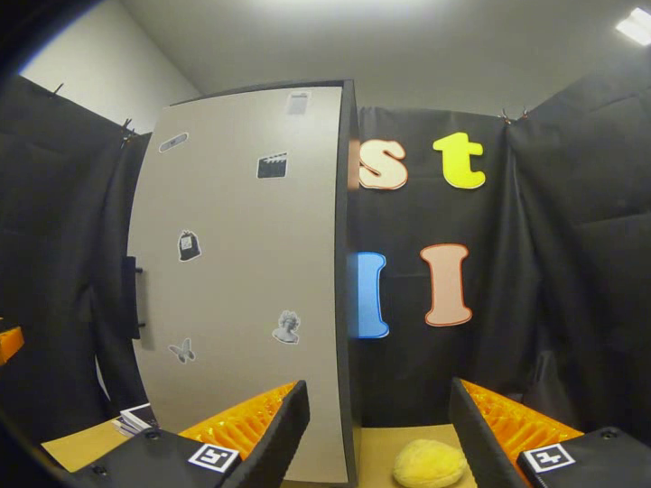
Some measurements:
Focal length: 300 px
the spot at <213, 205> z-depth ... 46 cm.
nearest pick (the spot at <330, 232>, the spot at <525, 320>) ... The spot at <330, 232>.
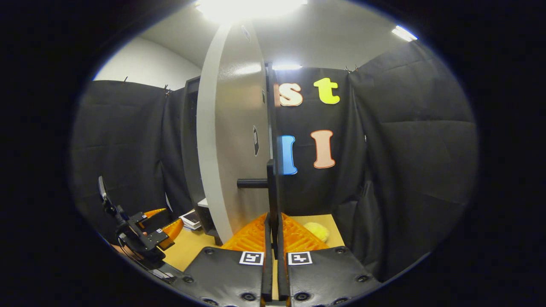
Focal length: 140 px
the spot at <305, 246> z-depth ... 7 cm.
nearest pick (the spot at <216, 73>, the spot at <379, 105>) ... The spot at <216, 73>.
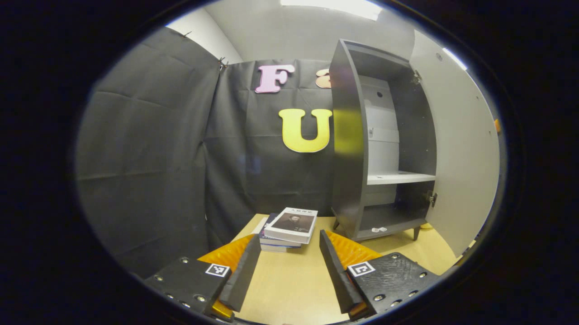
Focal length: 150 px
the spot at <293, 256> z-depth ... 12 cm.
